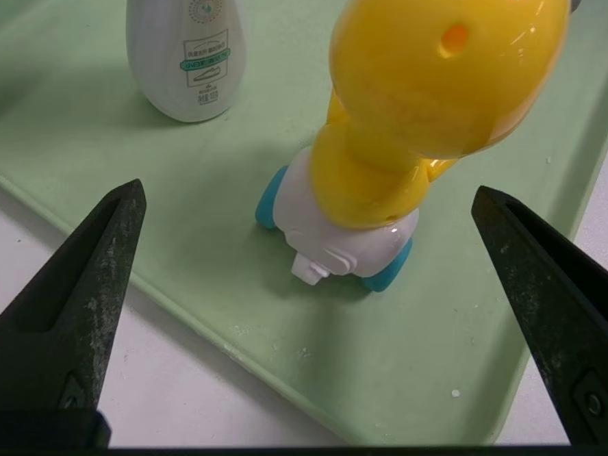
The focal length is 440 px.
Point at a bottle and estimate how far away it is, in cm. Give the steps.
Location: (187, 38)
Edge pixels: (126, 42), (244, 42)
Size in the image = 244 - 126 = 118 px
Physical size ~ 4.3 cm
Depth = focal length * physical size / size in the image = 440 * 4.3 / 118 = 16.0 cm
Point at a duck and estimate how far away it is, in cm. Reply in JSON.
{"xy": [440, 66], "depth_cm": 8.5}
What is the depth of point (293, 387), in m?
0.155
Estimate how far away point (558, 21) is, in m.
0.088
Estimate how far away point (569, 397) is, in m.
0.083
